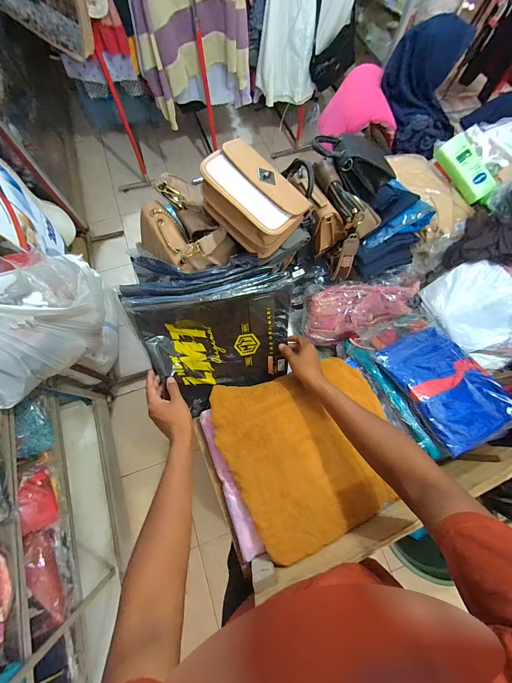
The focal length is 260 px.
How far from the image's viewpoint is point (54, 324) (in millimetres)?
741

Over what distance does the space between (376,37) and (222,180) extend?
237.3 centimetres

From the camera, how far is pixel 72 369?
3.620ft

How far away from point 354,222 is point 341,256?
0.080 metres

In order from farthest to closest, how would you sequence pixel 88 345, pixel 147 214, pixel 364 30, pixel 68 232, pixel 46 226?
pixel 364 30
pixel 68 232
pixel 46 226
pixel 88 345
pixel 147 214

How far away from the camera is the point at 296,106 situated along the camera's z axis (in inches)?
67.82

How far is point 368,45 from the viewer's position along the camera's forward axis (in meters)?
1.831

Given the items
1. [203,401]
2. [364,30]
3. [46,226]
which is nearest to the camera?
[203,401]

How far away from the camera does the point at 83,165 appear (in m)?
1.902

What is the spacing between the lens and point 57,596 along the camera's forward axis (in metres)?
0.747

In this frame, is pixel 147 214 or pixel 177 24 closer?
pixel 147 214

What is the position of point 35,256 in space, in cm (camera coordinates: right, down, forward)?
(-55.7, -21.6, 66.2)

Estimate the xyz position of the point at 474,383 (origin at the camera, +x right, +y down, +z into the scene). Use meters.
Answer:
(0.526, 0.100, 0.630)

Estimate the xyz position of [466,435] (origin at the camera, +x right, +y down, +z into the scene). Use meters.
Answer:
(0.460, 0.205, 0.573)

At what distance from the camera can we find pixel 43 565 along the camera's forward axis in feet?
2.454

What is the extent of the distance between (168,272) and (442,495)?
0.577m

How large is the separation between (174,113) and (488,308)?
1.796 m

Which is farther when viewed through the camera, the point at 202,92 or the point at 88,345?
the point at 202,92

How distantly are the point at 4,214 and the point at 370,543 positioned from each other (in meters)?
1.400

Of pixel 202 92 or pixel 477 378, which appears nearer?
pixel 477 378

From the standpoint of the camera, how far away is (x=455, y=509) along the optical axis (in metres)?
0.345

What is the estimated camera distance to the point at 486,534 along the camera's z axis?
0.927 feet

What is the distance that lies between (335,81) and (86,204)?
1.770 meters
